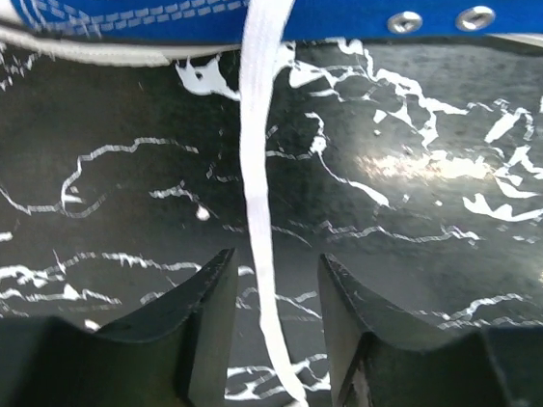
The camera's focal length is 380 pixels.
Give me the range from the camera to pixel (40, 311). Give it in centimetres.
about 19.2 cm
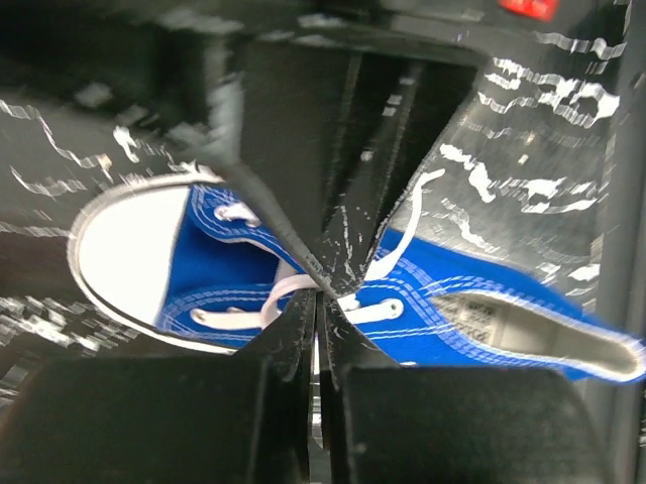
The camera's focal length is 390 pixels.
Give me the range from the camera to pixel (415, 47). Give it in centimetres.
about 7.0 cm
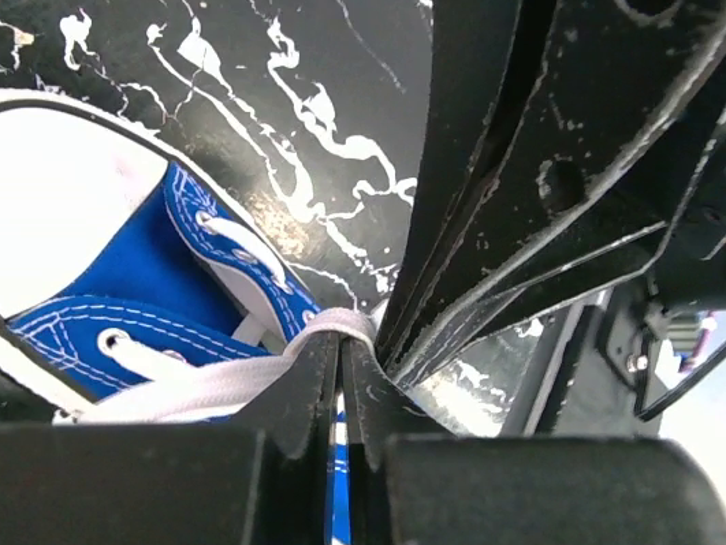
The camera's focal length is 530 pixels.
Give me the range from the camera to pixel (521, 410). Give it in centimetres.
about 33.9 cm
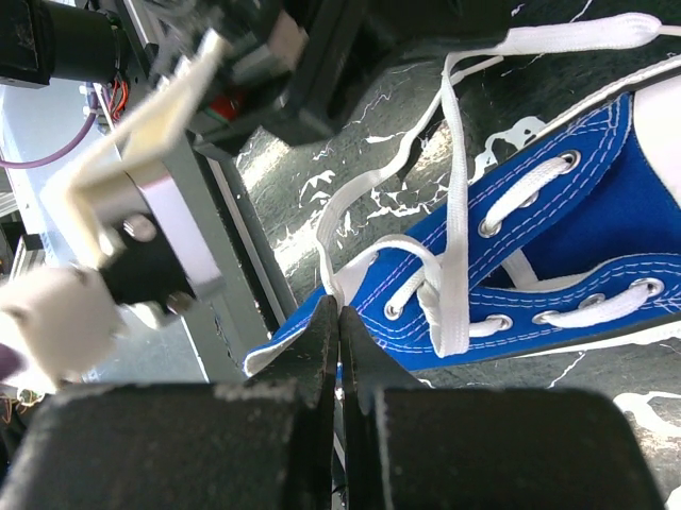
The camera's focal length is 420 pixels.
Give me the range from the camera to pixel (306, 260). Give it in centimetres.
about 29.7 cm
